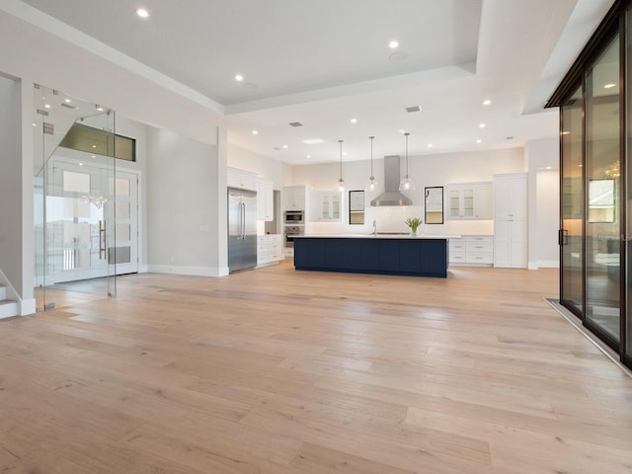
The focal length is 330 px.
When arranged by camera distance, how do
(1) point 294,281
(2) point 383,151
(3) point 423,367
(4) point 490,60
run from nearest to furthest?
(3) point 423,367, (4) point 490,60, (1) point 294,281, (2) point 383,151

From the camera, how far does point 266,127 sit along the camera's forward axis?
6.98 metres

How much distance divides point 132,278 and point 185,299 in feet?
8.66

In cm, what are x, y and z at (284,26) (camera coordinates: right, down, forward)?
(-36, -243, 379)

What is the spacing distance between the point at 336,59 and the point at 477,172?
20.6 feet

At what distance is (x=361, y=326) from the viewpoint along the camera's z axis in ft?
11.2

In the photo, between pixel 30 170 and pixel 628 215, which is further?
pixel 30 170

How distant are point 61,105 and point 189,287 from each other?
125 inches

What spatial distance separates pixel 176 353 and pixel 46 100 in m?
3.82

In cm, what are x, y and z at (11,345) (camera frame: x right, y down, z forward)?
(-269, 95, 290)

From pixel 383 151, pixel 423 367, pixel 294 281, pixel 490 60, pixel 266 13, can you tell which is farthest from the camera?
pixel 383 151

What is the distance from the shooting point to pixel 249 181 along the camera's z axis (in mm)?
8227

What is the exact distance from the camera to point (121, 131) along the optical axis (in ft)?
23.5

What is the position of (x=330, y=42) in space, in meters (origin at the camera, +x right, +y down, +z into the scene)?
(0.18, -2.42, 4.11)

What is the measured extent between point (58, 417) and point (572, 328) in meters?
4.29

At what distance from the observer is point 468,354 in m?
2.65

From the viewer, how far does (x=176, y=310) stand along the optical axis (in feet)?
13.5

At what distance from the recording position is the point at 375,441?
5.10 ft

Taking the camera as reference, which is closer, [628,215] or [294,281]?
[628,215]

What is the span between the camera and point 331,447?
1.51 meters

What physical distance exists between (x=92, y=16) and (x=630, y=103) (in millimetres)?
5121

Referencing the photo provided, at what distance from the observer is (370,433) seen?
1624mm

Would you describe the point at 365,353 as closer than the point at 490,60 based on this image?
Yes
